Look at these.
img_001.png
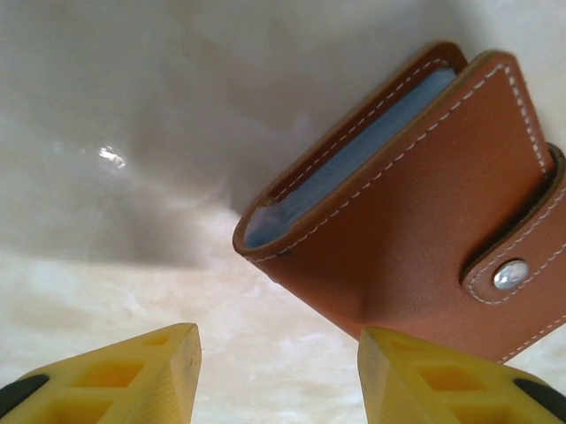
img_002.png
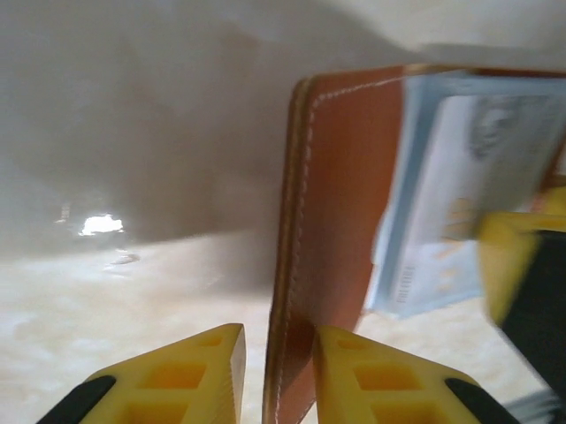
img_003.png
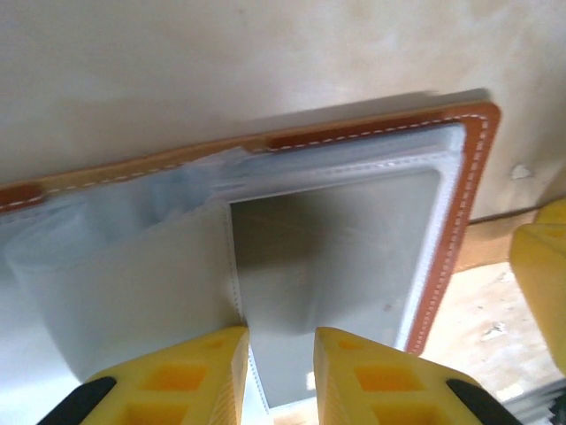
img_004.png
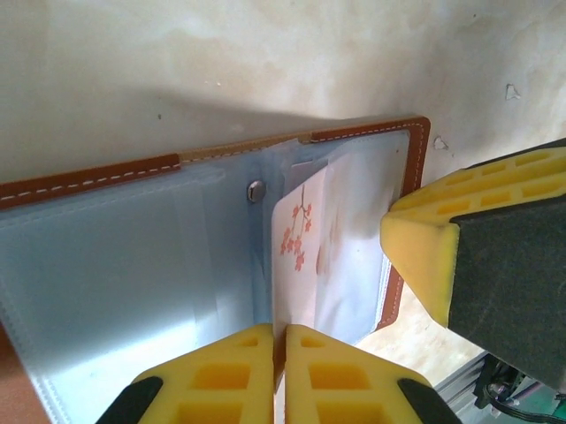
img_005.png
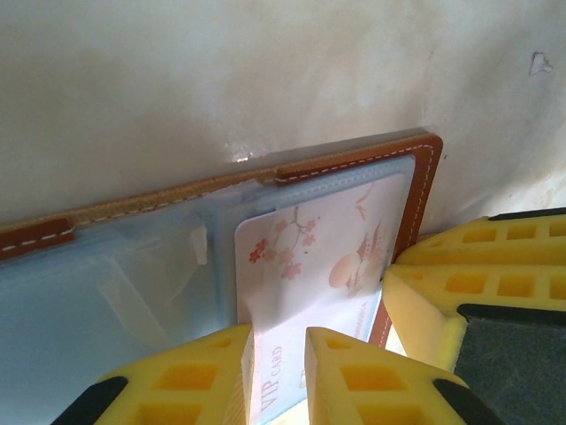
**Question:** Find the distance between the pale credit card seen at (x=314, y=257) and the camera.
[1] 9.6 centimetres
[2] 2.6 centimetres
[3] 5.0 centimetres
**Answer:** 1

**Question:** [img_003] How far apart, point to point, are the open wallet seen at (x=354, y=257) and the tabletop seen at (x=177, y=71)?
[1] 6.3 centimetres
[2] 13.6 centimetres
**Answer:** 1

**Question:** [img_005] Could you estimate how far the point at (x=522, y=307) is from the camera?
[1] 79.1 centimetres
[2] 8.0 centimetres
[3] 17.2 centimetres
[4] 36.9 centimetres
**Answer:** 2

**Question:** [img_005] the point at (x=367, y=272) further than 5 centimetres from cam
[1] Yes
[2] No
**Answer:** 1

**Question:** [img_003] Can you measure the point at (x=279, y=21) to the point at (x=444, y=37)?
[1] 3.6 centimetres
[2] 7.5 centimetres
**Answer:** 1

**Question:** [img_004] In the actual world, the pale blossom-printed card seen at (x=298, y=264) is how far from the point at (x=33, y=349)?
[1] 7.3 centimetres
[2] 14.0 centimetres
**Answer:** 1

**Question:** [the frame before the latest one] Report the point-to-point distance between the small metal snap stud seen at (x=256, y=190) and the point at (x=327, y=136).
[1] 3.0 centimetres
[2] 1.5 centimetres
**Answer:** 1

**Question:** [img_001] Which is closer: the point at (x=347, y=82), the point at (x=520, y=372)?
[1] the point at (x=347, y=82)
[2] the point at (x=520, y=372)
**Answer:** 2

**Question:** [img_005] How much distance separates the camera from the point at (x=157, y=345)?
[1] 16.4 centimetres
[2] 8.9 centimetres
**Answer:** 2

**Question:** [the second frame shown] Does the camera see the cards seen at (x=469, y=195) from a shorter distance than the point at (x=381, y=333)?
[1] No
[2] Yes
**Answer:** 2

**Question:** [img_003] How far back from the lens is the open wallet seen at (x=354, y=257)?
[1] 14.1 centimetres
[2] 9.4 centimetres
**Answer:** 2

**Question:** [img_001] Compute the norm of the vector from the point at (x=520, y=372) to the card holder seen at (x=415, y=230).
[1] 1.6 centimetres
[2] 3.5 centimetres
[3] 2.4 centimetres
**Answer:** 2

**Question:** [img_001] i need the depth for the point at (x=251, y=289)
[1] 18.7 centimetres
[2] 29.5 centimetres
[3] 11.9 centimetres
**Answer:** 3

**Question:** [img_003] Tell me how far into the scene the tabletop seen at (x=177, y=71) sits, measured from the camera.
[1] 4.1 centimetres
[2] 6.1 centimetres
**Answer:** 2

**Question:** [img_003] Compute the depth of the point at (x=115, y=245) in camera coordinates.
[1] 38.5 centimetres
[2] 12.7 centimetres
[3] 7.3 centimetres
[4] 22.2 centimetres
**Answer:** 3

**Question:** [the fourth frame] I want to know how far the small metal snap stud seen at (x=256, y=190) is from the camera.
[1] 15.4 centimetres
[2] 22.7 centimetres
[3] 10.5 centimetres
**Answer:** 3

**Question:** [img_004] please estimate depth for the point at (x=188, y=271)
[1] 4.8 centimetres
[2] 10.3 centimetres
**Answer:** 2

